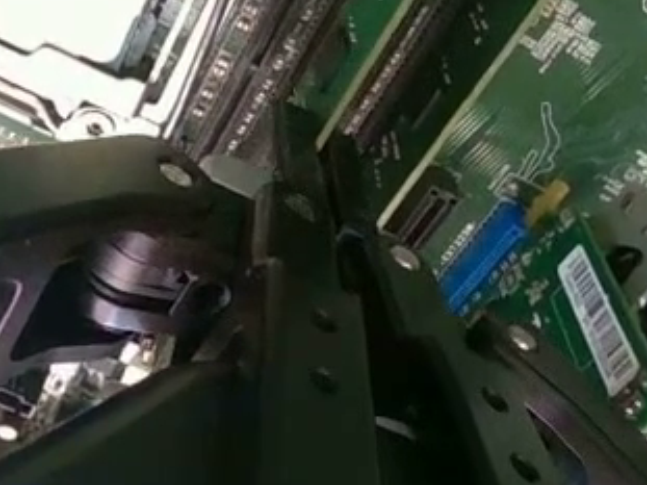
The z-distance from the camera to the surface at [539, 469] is 9.1 cm.
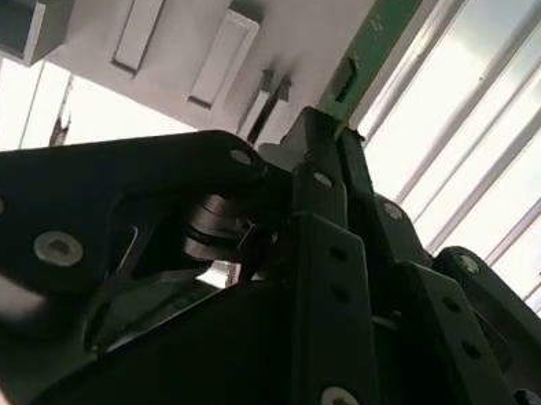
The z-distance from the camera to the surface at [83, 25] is 27.7 cm.
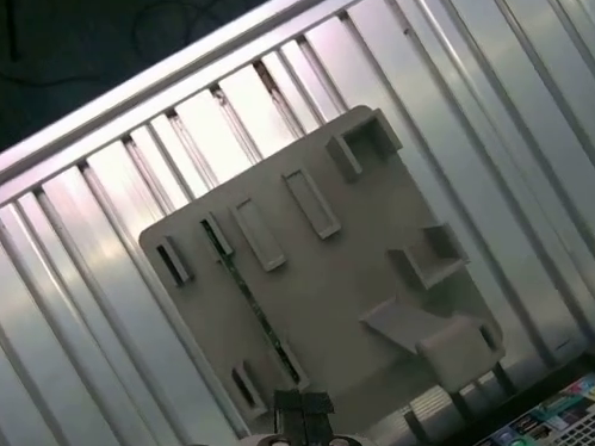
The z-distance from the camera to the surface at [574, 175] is 39.2 cm.
